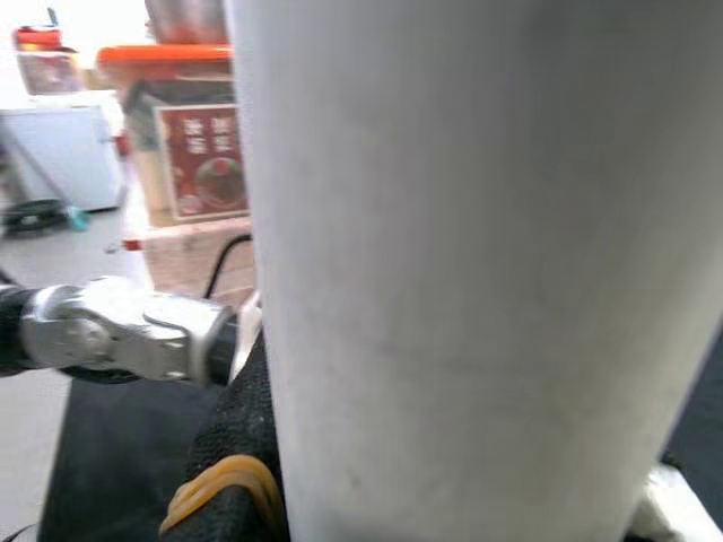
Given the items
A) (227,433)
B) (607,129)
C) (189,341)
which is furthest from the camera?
(189,341)

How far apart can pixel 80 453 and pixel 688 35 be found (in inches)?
15.44

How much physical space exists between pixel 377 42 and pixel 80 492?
0.36 meters

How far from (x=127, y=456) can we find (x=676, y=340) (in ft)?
1.16

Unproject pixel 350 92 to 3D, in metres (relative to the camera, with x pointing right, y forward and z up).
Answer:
(-0.001, 0.042, 0.016)

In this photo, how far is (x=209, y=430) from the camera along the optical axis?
0.216 ft

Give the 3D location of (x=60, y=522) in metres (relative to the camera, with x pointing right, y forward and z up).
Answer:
(-0.186, 0.283, -0.156)

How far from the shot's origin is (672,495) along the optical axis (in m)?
0.07

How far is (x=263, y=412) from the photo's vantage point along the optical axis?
68mm

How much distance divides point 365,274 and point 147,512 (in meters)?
0.31

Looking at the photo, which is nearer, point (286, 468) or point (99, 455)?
point (286, 468)

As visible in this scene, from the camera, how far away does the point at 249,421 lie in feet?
0.22

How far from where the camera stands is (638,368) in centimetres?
5.0

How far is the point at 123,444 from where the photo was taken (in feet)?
1.07

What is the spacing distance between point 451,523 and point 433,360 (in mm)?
25

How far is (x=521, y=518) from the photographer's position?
5.9 cm

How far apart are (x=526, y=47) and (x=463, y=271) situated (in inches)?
0.79

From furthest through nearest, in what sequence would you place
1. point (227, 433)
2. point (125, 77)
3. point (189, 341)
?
point (125, 77)
point (189, 341)
point (227, 433)

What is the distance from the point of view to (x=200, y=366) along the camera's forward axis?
291mm

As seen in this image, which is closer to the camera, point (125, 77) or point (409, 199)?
point (409, 199)

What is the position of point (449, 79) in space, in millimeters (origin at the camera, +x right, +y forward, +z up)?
(7, 39, 16)

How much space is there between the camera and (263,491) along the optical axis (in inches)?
2.48

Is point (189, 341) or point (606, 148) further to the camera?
point (189, 341)
